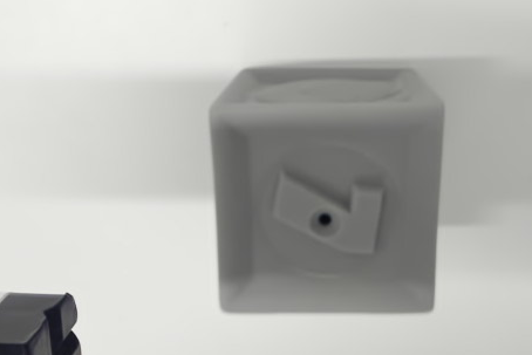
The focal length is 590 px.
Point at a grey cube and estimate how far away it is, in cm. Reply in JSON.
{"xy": [327, 151], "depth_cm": 14.1}
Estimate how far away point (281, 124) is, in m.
0.137
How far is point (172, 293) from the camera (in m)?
0.210
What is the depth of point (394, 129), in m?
0.138
